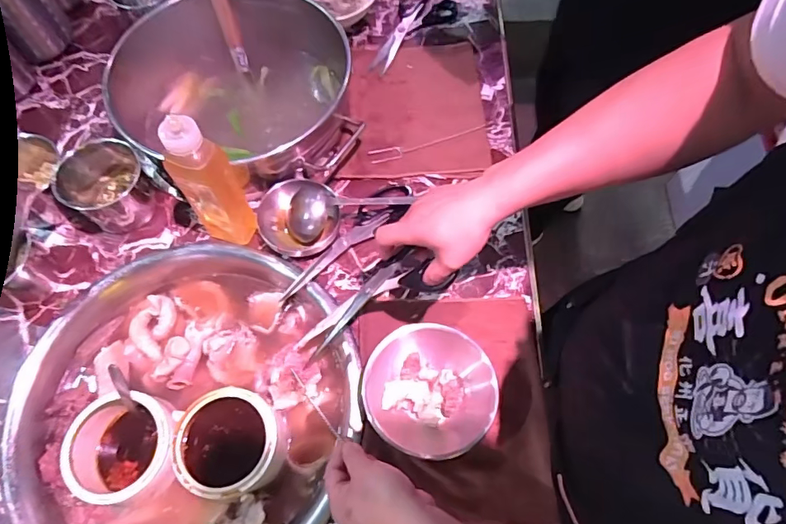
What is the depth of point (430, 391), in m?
0.54
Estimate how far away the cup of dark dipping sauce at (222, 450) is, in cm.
57.9
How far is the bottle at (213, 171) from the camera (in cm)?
59.4
